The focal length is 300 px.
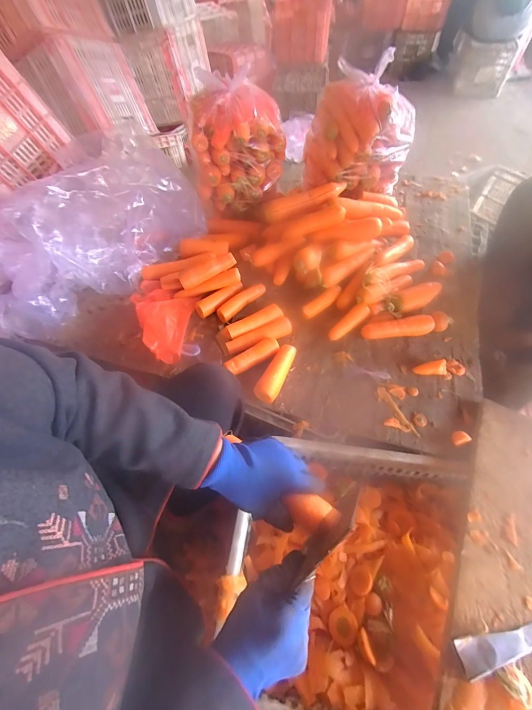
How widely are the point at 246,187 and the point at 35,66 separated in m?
0.834

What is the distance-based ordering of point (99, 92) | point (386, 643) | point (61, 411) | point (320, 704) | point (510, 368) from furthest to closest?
point (99, 92) > point (510, 368) > point (386, 643) > point (320, 704) > point (61, 411)

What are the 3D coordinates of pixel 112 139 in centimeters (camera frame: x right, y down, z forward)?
(-45.4, -63.9, 89.8)

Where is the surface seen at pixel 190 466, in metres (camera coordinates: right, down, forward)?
(-0.081, 0.120, 0.327)

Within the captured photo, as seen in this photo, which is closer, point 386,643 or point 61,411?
point 61,411

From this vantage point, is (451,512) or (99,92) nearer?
(451,512)

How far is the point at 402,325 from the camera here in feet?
2.173

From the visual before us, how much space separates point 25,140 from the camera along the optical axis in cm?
79.3

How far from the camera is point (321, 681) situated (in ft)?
1.378

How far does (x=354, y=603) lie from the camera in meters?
0.477

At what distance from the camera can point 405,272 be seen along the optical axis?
2.503 feet

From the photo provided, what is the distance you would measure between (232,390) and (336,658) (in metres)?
0.420

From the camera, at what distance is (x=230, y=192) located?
0.856 metres

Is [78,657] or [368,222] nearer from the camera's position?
[78,657]

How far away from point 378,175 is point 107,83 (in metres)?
0.972

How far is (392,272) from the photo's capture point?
2.376 feet

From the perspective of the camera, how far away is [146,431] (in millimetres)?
327

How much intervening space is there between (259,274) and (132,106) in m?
0.898

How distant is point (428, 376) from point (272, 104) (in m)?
0.775

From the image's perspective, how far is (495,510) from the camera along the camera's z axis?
45.6 centimetres

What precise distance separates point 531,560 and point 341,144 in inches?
34.97

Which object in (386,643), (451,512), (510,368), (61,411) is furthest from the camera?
(510,368)

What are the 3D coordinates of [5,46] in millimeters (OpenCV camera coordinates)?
(-812, -958, 941)
